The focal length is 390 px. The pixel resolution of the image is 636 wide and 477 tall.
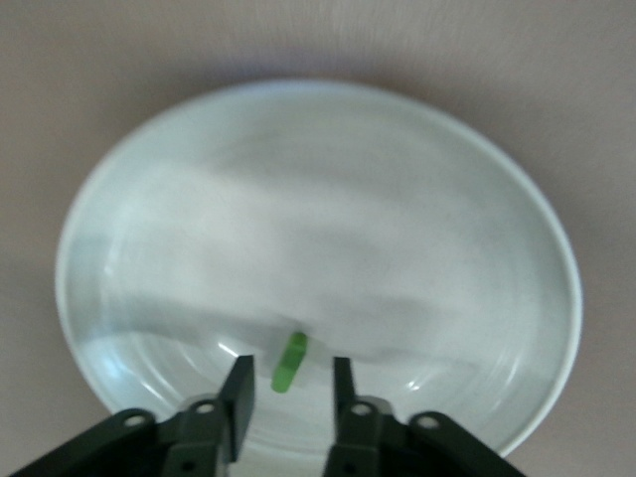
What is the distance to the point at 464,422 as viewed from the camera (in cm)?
17.3

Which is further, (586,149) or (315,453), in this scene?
(315,453)

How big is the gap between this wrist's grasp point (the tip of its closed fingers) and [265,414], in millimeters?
47

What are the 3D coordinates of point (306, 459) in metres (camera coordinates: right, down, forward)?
(-0.007, 0.114, 0.198)

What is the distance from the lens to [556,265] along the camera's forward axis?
5.10 inches

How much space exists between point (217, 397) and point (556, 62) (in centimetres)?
15.5

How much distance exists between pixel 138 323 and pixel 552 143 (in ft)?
0.593

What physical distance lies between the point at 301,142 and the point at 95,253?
0.294ft

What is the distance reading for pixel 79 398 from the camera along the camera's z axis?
209 millimetres

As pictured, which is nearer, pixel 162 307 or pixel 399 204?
pixel 399 204

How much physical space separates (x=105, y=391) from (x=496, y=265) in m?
0.175

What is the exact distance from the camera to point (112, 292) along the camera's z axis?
0.159m

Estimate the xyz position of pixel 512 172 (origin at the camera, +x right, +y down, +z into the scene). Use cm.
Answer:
(5.9, -2.1, 11.8)

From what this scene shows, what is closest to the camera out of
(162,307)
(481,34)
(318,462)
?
(481,34)

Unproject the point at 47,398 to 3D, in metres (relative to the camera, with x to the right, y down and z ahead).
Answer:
(-0.152, 0.088, 0.211)

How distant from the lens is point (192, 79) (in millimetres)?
134

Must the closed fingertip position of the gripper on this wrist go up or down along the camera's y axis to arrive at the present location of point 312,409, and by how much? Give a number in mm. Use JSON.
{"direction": "down", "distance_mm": 25}

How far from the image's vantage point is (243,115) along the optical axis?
12.2cm

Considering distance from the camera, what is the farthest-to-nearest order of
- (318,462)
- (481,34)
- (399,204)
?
(318,462), (399,204), (481,34)

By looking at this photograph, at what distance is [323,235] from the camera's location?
152 mm

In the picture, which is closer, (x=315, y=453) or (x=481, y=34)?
(x=481, y=34)

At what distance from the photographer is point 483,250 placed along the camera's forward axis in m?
0.146

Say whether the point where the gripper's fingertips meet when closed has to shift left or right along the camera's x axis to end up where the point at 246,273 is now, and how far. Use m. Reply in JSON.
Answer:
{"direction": "left", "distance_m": 0.020}

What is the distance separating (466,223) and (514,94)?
46mm

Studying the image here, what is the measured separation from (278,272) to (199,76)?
0.262 ft

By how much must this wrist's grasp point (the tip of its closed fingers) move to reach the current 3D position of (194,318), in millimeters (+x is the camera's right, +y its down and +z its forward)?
(-46, -24, 9)

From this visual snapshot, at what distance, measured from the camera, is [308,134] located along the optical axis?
13.2cm
